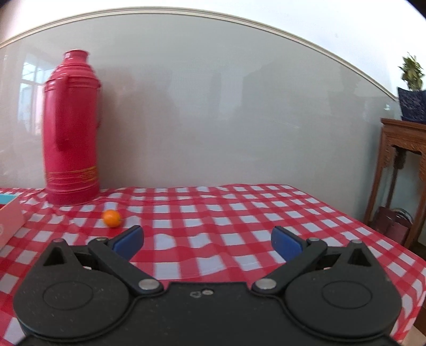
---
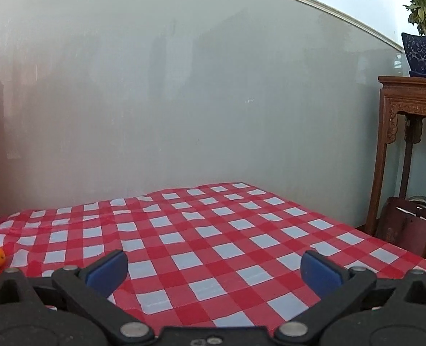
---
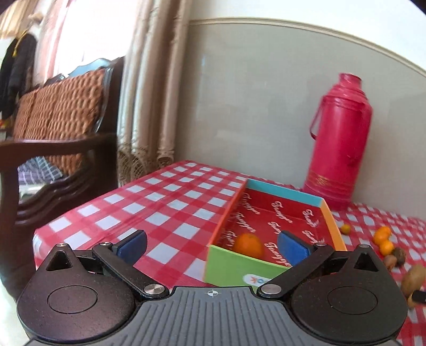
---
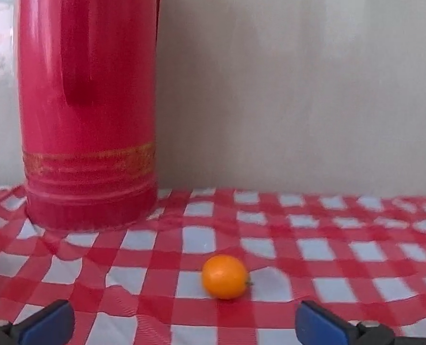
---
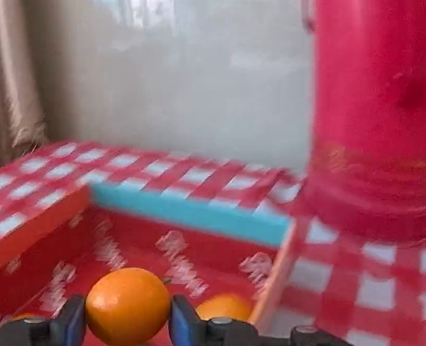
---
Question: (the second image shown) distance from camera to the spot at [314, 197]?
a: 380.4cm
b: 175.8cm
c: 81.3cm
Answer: c

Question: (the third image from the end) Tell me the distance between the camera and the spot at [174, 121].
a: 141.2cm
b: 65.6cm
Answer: b

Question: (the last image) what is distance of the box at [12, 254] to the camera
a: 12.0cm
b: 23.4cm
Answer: b

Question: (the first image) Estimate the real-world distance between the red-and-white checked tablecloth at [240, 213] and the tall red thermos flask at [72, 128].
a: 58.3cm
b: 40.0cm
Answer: b

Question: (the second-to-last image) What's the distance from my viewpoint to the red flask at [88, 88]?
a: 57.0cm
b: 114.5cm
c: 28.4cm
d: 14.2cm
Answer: c

